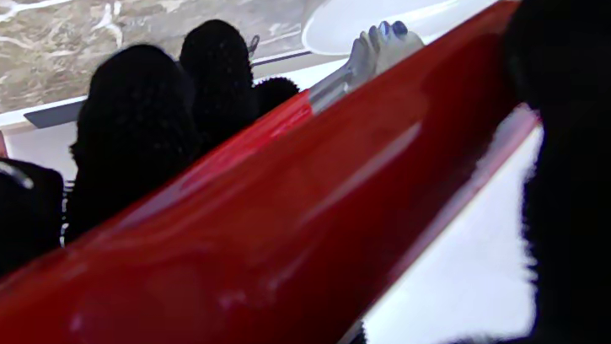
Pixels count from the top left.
closer to viewer the surface at column 11, row 18 vs the surface at column 83, row 55: the surface at column 11, row 18
farther target (the surface at column 329, row 50, the surface at column 91, row 47): the surface at column 329, row 50
sensor-to-surface at column 192, row 286 distance: 68 millimeters
the surface at column 31, row 49 camera range: 249 millimeters
distance the surface at column 11, row 18 to the surface at column 329, row 50: 244 millimeters
